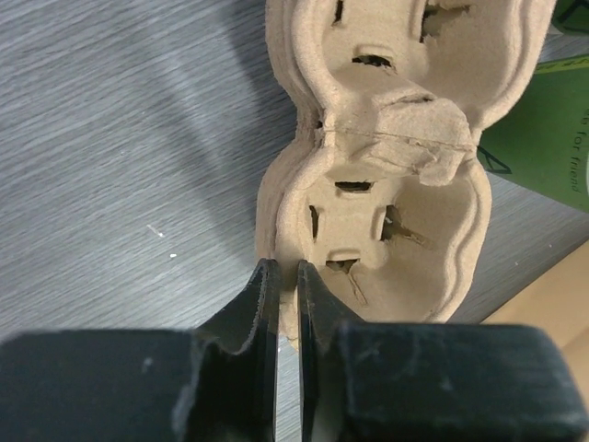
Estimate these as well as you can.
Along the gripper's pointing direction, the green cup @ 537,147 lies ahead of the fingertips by 55 millimetres.
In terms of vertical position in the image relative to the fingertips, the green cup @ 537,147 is further up.
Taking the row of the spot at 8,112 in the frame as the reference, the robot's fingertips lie below it.
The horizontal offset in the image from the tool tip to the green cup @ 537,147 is 120 millimetres right.
